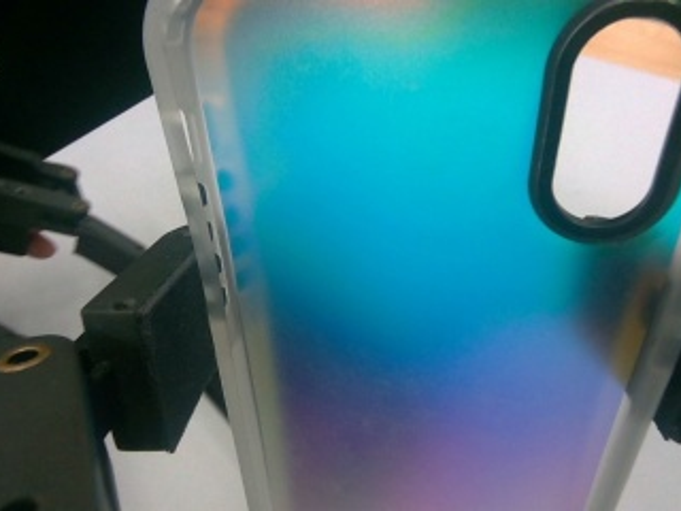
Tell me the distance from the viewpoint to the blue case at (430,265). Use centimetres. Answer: 7.1 centimetres
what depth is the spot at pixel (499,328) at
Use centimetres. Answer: 7.5 centimetres
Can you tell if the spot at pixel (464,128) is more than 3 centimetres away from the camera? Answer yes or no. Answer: yes
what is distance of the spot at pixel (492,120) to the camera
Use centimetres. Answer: 5.9 centimetres
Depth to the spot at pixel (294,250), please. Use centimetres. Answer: 7.2 centimetres
